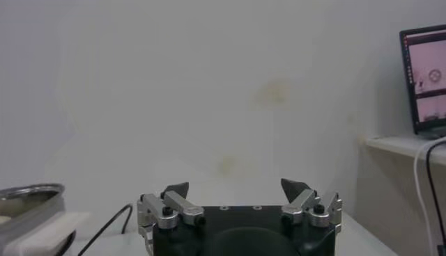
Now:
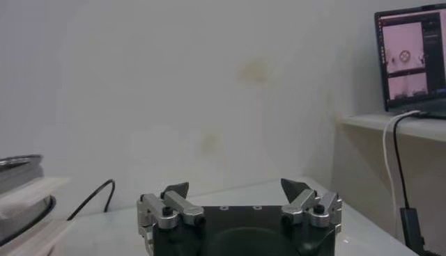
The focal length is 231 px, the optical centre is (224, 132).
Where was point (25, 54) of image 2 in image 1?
[53, 82]
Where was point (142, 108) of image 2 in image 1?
[161, 131]
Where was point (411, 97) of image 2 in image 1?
[443, 119]
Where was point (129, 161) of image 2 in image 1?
[147, 185]
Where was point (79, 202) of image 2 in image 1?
[99, 224]
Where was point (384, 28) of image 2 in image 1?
[410, 47]
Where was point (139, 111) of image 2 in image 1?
[158, 135]
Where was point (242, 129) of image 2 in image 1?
[260, 152]
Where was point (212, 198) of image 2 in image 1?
hidden
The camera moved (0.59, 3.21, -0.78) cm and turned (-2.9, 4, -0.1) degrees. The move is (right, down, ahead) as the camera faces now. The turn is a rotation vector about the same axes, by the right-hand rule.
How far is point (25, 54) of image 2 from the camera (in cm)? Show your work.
Match in image 1: (53, 82)
Lens distortion: small
With the camera's turn undone = (53, 82) rotated by (2.9, -4, 0.1) degrees = (24, 66)
Shift in y = 66 - 54 = 12 px
Pixels from centre = 66 - 132 = -66 px
Depth = (focal length · move down - pixels from centre · move ahead) / shift = (231 · 3.21 - (-66) · (-0.78)) / 12 = (741.51 - 51.48) / 12 = 690.03 / 12 = 57.5 cm
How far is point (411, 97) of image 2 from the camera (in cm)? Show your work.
Match in image 1: (443, 119)
Lens distortion: small
With the camera's turn undone = (443, 119) rotated by (2.9, -4, 0.1) degrees = (415, 109)
Shift in y = 109 - 97 = 12 px
Pixels from centre = 109 - 132 = -23 px
Depth = (focal length · move down - pixels from centre · move ahead) / shift = (231 · 3.21 - (-23) · (-0.78)) / 12 = (741.51 - 17.94) / 12 = 723.57 / 12 = 60.3 cm
